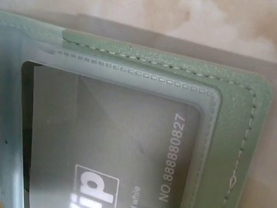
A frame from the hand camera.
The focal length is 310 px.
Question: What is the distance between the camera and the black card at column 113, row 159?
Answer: It's 9.0 cm away.

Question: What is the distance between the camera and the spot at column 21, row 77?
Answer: It's 9.7 cm away.

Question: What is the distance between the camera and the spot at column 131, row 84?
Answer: It's 8.3 cm away.

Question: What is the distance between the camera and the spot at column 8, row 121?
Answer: It's 10.1 cm away.

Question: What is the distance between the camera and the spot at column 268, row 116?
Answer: It's 7.3 cm away.

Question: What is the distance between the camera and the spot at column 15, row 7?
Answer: It's 10.2 cm away.

